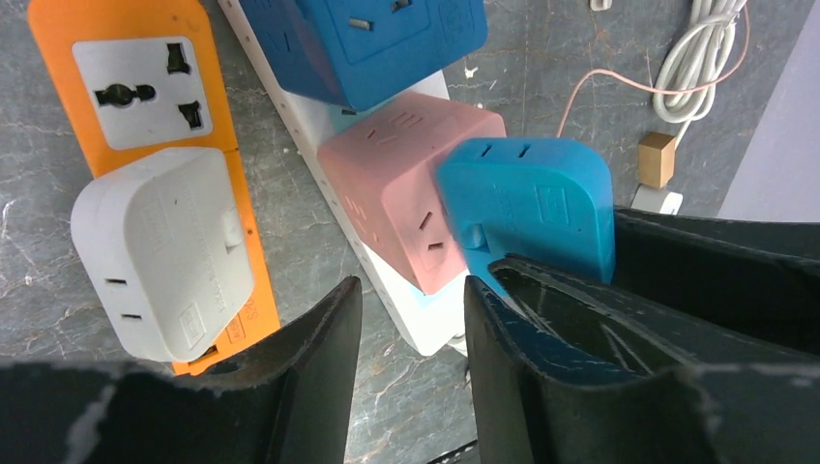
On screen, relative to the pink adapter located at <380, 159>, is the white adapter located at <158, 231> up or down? down
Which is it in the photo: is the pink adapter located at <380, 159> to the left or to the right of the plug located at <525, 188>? left
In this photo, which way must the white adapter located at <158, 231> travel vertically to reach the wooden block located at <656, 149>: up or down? up
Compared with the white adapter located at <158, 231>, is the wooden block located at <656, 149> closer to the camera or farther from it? farther
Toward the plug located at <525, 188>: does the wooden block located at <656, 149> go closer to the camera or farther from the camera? closer
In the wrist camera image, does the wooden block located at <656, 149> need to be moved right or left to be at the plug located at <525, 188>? left
